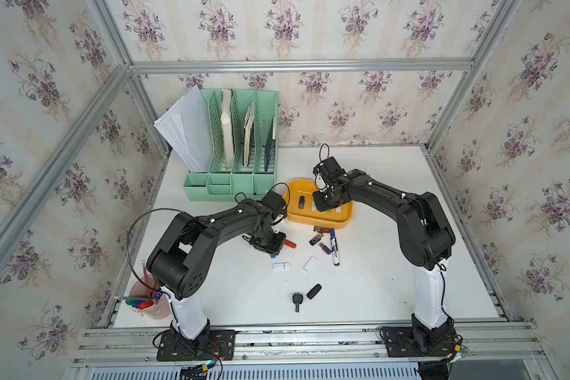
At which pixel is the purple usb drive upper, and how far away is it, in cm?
(323, 247), 92.7 cm
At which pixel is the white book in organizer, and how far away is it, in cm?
(228, 148), 104.4 cm
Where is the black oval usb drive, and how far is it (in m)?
(314, 290), 0.835 m
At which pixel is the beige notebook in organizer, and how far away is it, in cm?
(249, 118), 102.7 cm
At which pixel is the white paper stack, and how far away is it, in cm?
(185, 125), 96.5 cm
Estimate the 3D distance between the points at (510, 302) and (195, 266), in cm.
96.4
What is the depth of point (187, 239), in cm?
53.2
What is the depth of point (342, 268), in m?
0.891
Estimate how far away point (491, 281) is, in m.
0.908
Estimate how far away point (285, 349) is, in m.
0.749
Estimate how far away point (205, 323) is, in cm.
64.9
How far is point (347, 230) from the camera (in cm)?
98.5
